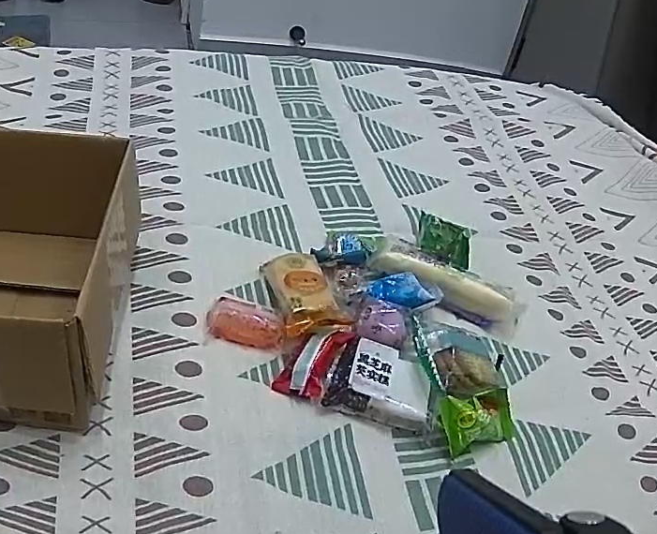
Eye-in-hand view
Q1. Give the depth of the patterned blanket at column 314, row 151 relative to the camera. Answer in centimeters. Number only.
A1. 73.8

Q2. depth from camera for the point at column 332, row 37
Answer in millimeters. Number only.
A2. 1898

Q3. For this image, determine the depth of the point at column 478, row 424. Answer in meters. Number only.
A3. 0.460

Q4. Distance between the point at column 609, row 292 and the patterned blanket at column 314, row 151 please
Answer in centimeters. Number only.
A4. 33.9

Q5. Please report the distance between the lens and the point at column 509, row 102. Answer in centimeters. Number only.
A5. 91.8

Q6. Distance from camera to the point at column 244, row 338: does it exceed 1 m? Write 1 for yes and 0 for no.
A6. 0

